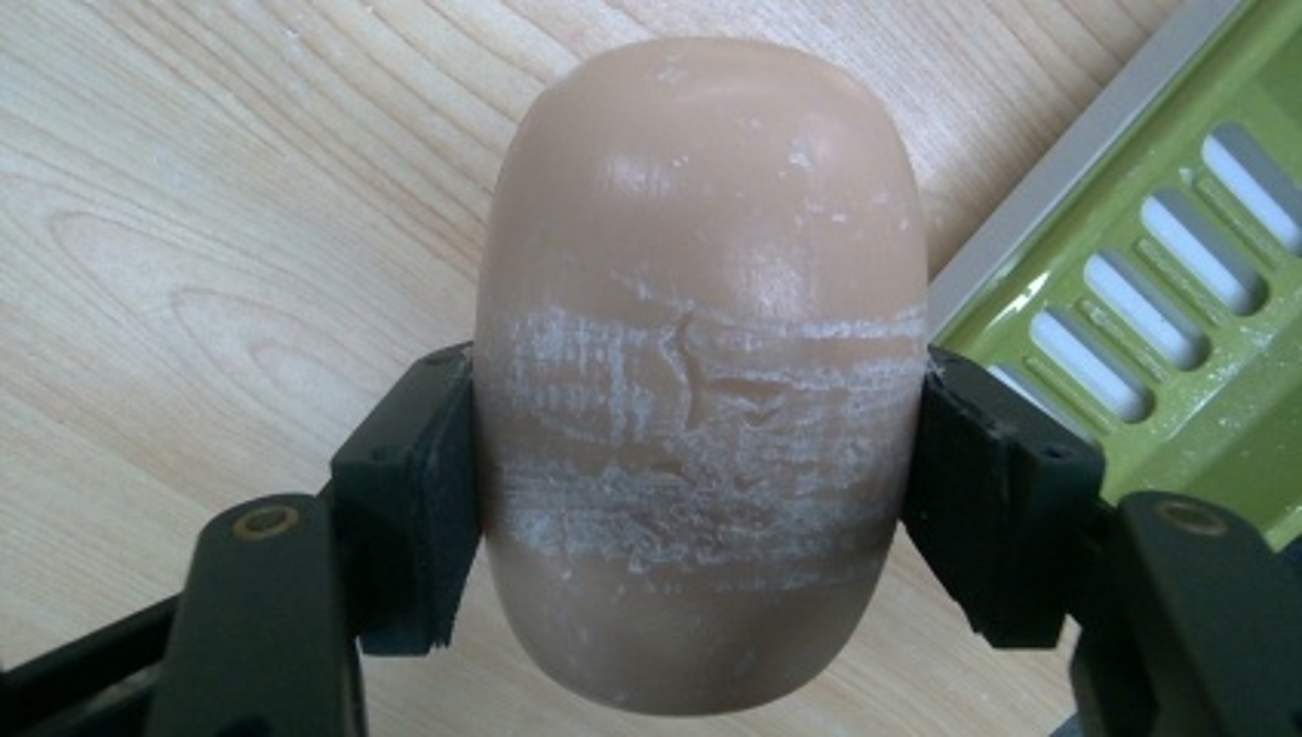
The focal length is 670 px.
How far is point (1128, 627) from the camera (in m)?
0.06
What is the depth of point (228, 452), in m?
0.17
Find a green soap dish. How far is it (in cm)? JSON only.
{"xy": [1119, 290], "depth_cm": 15.8}
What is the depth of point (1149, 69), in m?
0.13
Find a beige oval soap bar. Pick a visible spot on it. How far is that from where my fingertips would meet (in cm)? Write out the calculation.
Where the fingertips would meet: pixel (702, 407), depth ≈ 11.2 cm
Beige oval soap bar: pixel (701, 280), depth ≈ 6.3 cm
Ahead = object depth − fingertip depth = 6.3 − 11.2 = -4.9 cm
Right of the fingertips ≈ -0.4 cm
Down from the fingertips ≈ -1.5 cm
Distance = √(ahead² + right² + down²) = √((-4.9)² + (-0.4)² + (-1.5)²) = 5.1 cm
